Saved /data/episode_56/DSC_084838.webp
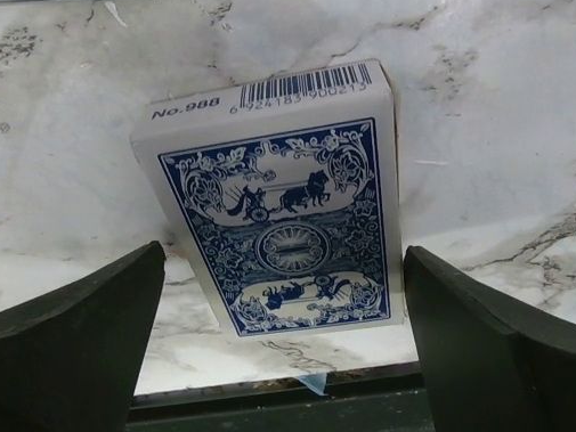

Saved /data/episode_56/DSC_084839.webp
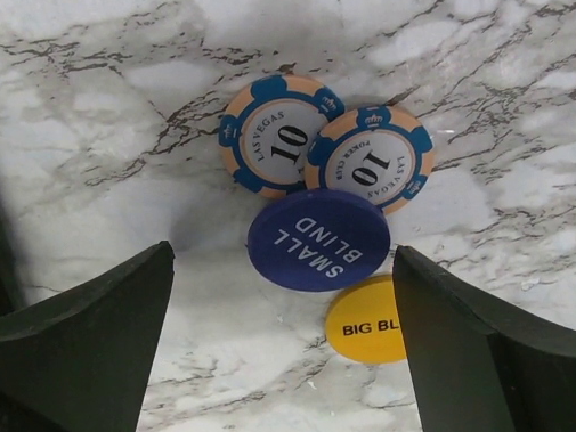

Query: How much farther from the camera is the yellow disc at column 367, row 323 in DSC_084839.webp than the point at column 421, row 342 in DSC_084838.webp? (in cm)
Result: 4.9 cm
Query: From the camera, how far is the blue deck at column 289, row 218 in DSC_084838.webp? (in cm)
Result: 12.7 cm
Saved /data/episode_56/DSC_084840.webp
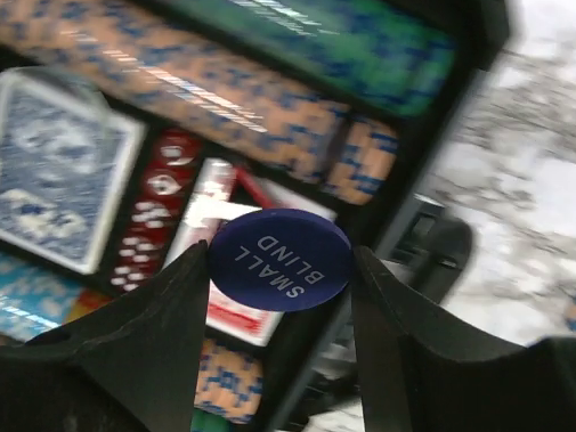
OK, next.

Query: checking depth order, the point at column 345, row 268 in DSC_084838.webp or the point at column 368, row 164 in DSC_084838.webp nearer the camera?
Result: the point at column 368, row 164 in DSC_084838.webp
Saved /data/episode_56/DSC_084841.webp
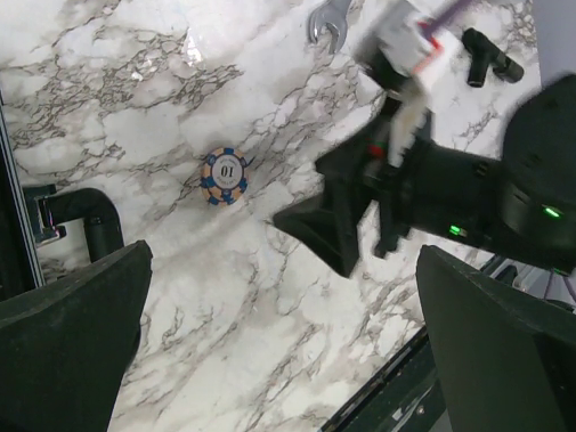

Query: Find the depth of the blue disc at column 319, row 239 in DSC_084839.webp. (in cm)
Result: 14.6 cm
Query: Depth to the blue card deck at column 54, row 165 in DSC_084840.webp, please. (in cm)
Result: 21.9 cm
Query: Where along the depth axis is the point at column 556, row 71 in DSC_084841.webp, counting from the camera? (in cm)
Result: 70.7 cm
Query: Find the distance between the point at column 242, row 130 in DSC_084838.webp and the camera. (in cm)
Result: 11.0 cm
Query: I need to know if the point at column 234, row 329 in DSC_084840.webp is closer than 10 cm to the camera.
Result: no
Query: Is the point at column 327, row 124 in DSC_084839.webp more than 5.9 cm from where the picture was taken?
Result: yes
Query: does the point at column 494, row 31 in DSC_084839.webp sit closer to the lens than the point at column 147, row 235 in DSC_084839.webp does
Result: yes
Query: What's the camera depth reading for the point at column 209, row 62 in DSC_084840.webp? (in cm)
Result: 18.3 cm
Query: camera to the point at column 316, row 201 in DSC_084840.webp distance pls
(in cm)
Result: 22.0 cm
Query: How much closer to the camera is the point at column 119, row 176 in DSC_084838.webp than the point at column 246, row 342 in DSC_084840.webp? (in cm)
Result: 11.4 cm
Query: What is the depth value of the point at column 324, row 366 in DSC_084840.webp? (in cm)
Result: 26.9 cm
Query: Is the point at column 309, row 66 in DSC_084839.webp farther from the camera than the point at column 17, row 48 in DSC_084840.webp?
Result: no
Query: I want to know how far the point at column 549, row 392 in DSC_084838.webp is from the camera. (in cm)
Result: 6.2 cm
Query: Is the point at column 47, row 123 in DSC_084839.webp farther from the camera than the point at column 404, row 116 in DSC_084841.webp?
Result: no
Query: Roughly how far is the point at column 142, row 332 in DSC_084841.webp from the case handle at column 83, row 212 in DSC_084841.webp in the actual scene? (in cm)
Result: 11.5 cm
